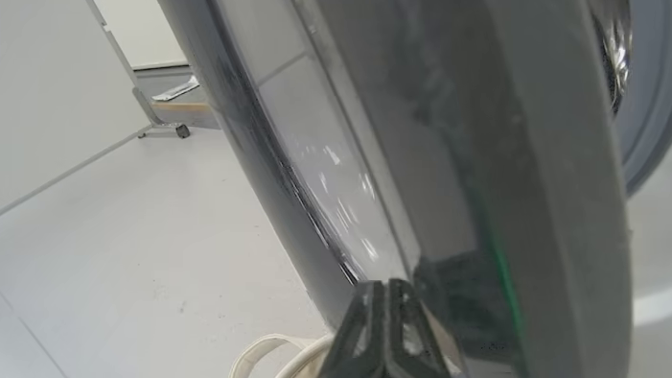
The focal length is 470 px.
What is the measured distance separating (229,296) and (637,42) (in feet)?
3.183

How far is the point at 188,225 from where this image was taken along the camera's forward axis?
143.0cm

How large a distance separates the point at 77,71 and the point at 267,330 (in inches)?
62.60

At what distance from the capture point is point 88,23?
2.014m

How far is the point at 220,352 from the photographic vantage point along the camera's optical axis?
90.8 cm

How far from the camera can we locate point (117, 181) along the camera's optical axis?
1990 mm

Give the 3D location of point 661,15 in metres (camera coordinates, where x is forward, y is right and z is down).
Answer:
(0.213, 0.154, -0.083)

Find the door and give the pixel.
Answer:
(447,74)

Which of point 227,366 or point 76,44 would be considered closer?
point 227,366

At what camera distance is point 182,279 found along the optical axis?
1.181 metres

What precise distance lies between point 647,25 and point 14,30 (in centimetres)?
214.3

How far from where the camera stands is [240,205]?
1437 mm

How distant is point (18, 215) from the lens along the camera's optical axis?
201.5cm

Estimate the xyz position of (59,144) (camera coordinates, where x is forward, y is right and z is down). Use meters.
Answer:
(1.996, -1.089, -0.173)

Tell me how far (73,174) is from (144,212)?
71.7cm

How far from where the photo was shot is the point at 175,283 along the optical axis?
117.6cm

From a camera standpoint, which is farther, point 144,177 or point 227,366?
point 144,177

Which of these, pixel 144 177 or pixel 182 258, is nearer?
pixel 182 258
